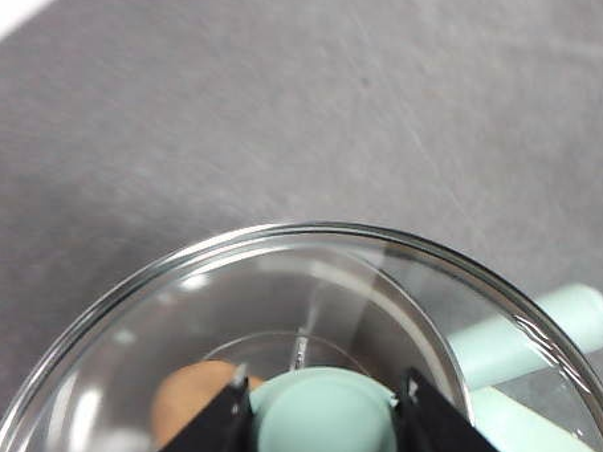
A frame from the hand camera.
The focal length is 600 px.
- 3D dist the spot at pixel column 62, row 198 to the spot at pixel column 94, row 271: 6.7 cm
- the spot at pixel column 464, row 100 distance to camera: 48.3 cm
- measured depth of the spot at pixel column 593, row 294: 27.0 cm
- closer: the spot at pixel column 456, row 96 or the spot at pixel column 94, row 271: The spot at pixel column 94, row 271
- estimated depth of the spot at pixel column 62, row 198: 44.2 cm
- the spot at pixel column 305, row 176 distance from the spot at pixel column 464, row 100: 14.7 cm
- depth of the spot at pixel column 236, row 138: 46.7 cm
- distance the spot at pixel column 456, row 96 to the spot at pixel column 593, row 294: 25.4 cm
